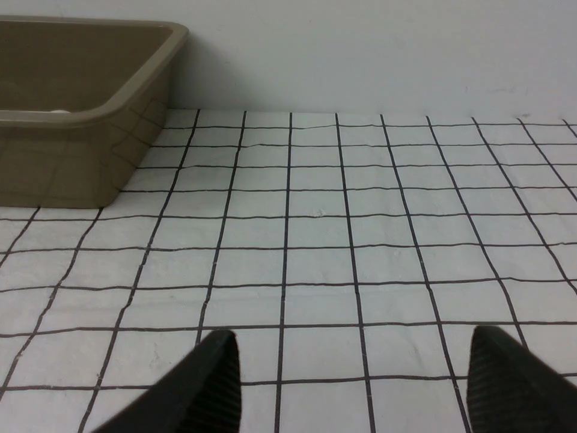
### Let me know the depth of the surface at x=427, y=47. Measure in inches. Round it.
21 in

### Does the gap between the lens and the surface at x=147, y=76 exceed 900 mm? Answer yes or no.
no

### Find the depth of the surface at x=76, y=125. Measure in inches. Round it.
15 in

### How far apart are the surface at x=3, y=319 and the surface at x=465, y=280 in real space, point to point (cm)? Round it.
29 cm

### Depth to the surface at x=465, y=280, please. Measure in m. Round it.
0.36 m

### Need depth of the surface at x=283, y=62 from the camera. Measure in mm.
561 mm

